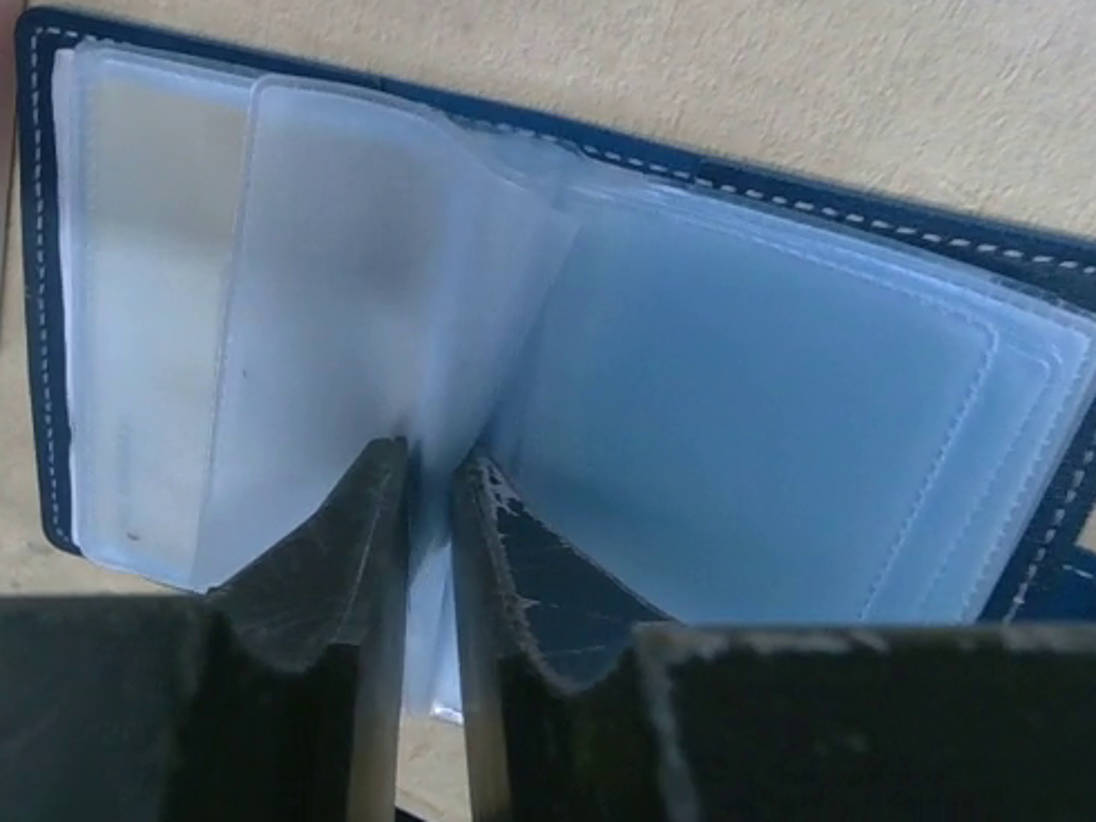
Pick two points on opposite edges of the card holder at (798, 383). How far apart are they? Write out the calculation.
Physical span: about 16.2 cm
Opposite edges: (30, 304), (1068, 548)
Span in the image = sqrt((1068 - 30)^2 + (548 - 304)^2) = 1066 px
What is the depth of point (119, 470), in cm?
17.6
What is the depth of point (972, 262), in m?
0.118
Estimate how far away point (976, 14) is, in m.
0.110
